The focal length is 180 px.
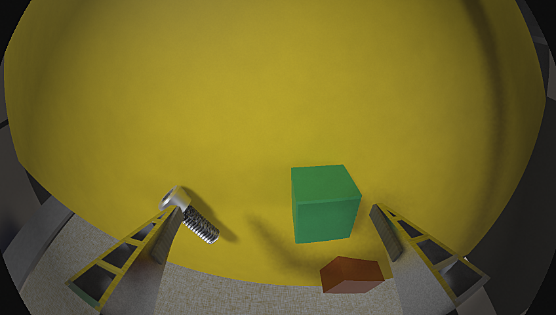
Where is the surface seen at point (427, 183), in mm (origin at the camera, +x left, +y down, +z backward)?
(-141, 25, -131)

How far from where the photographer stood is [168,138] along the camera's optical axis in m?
0.11

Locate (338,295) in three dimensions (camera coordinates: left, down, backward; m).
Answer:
(-0.211, 0.480, -0.482)

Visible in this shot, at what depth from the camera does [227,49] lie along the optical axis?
86mm

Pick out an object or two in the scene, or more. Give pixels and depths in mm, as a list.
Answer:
- bolt [190,214]: 121 mm
- block [323,203]: 88 mm

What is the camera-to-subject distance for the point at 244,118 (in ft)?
0.34

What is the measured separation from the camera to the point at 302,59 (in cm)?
8.9

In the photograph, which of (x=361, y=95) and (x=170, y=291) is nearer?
(x=361, y=95)

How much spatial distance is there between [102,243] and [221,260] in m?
0.62

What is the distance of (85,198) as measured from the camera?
0.465ft

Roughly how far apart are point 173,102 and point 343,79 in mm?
104

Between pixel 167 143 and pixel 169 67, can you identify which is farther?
pixel 167 143

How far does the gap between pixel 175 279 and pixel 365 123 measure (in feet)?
2.04

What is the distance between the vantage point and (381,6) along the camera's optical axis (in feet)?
0.23

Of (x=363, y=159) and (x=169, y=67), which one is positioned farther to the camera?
(x=363, y=159)

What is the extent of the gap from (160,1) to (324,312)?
0.72 metres

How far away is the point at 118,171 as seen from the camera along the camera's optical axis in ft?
0.40

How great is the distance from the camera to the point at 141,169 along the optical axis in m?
0.12
